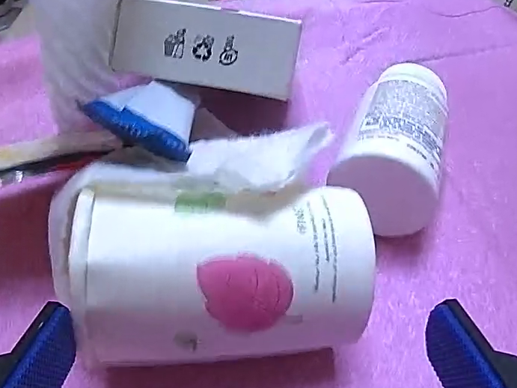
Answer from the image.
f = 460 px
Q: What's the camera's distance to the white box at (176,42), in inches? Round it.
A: The depth is 7 inches.
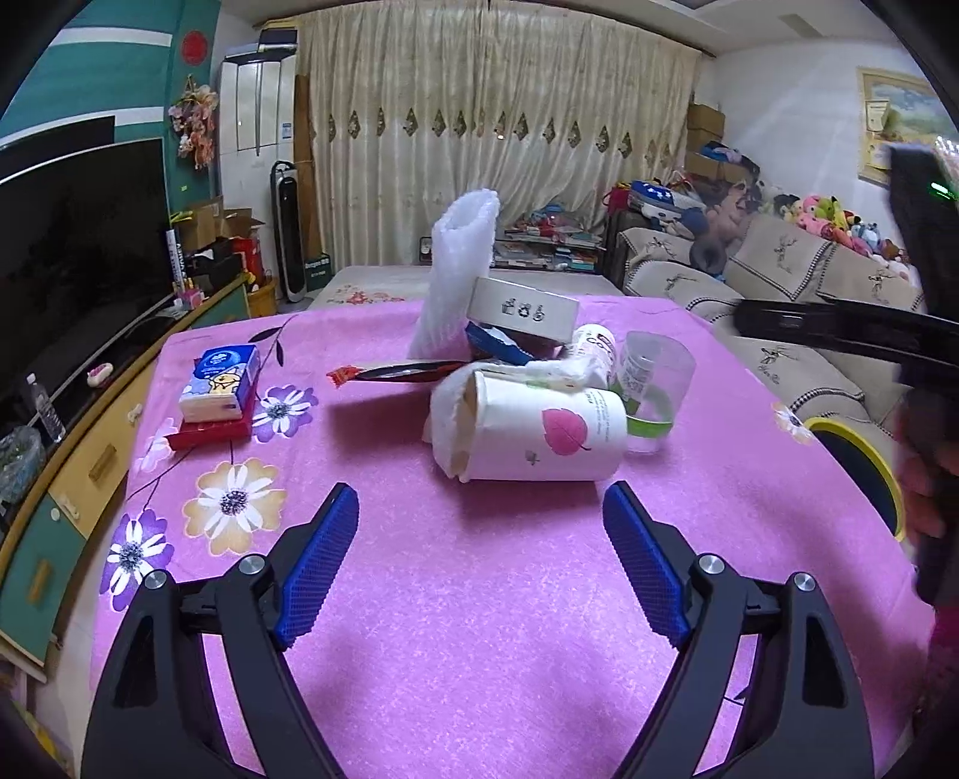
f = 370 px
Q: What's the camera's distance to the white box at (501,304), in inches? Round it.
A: The depth is 9 inches.
